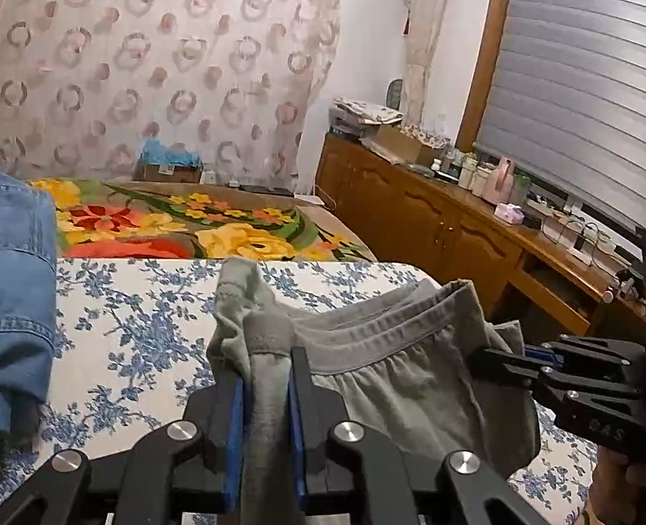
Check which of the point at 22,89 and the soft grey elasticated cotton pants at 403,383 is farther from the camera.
The point at 22,89.

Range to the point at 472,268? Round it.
1.5 meters.

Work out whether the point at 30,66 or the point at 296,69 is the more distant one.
The point at 296,69.

